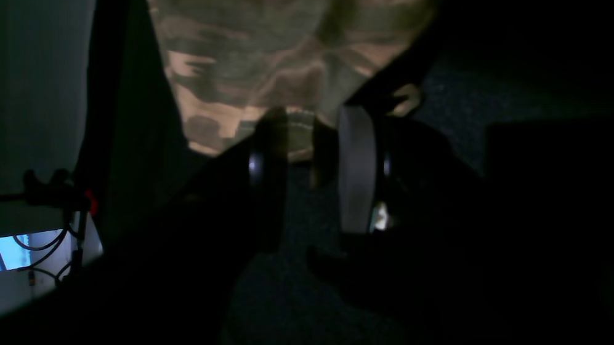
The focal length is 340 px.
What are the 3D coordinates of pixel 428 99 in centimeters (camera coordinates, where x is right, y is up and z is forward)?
(4.8, 2.9, 12.9)

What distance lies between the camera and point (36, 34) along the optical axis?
0.570 m

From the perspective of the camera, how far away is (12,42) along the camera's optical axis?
21.98 inches

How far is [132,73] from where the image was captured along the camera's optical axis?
1.356 feet

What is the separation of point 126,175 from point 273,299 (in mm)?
342

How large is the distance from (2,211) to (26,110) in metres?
0.224

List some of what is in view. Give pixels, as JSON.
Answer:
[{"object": "shirt", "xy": [279, 23]}]

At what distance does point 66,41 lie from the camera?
60.1 centimetres

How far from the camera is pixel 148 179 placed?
387mm

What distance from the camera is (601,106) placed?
91mm

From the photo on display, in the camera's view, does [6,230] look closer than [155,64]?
No

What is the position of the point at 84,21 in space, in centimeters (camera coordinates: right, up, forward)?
(-39.6, 27.1, 59.8)

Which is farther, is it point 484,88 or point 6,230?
point 6,230

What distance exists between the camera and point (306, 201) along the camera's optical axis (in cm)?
18.5

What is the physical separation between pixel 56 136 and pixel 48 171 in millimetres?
81

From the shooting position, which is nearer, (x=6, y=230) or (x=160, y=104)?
(x=160, y=104)

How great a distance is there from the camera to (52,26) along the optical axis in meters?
0.578

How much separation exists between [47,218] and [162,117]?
1.977ft
